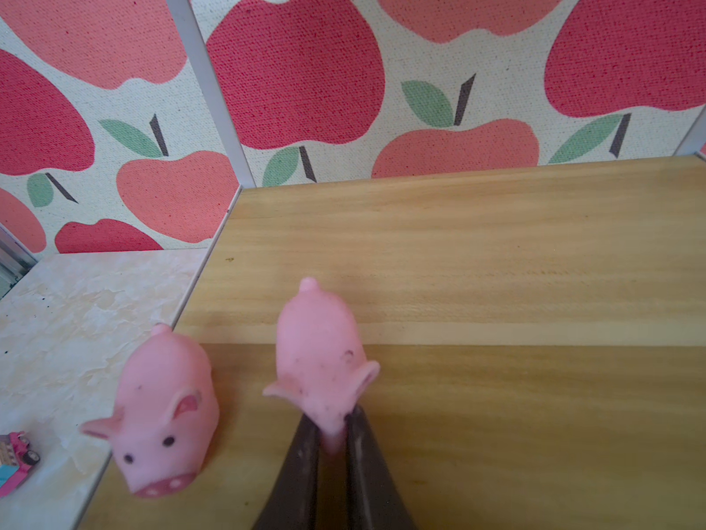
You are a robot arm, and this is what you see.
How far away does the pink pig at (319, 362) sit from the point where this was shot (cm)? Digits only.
8.7
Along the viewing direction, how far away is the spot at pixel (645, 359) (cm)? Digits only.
11.4
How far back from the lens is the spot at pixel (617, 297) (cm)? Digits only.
13.1
